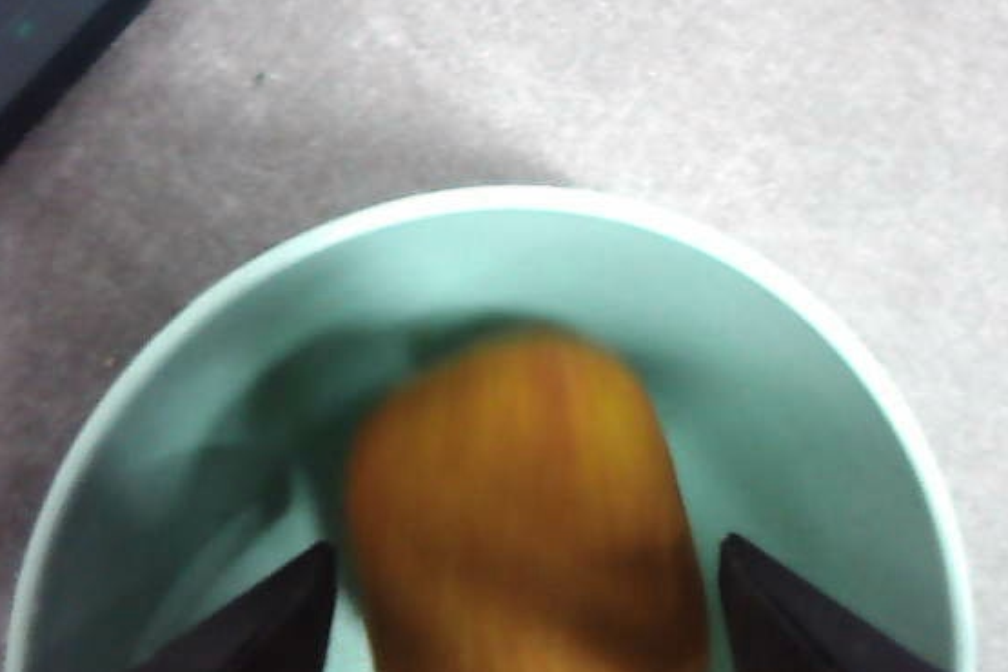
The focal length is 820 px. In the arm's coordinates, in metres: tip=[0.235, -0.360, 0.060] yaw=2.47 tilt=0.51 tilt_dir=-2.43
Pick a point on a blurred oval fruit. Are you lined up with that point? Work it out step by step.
Blurred oval fruit: pixel (522, 554)
Where the gripper would land: (538, 562)
Gap right in the picture ≈ -0.004 m
Gap up in the picture ≈ 0.002 m
Picture right, in the arm's axes = (cos(yaw), sin(yaw)) = (cos(2.47), sin(2.47)) = (-0.783, 0.622)
Picture up, in the arm's axes = (-sin(yaw), cos(yaw)) = (-0.622, -0.783)
Move = gap right × picture right + gap up × picture up = -0.004 × (-0.783, 0.622) + 0.002 × (-0.622, -0.783) = (0.002, -0.004) m
New position = tip + move = (0.235, -0.360) + (0.002, -0.004) = (0.237, -0.364) m
Length of the move = √(0.002² + (-0.004)²) = 0.004 m
Lined up (within 0.02 m)? 0.004 < 0.02, so yes
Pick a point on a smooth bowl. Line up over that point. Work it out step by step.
Smooth bowl: pixel (809, 382)
Where the gripper would land: (538, 562)
Gap right in the picture ≈ 0.038 m
Gap up in the picture ≈ 0.026 m
Picture right, in the arm's axes = (cos(yaw), sin(yaw)) = (cos(2.47), sin(2.47)) = (-0.783, 0.622)
Picture up, in the arm's axes = (-sin(yaw), cos(yaw)) = (-0.622, -0.783)
Move = gap right × picture right + gap up × picture up = 0.038 × (-0.783, 0.622) + 0.026 × (-0.622, -0.783) = (-0.046, 0.003) m
New position = tip + move = (0.235, -0.360) + (-0.046, 0.003) = (0.189, -0.357) m
Length of the move = √((-0.046)² + 0.003²) = 0.046 m
Lined up to begin with (within 0.02 m)? 0.046 ≥ 0.02, so no
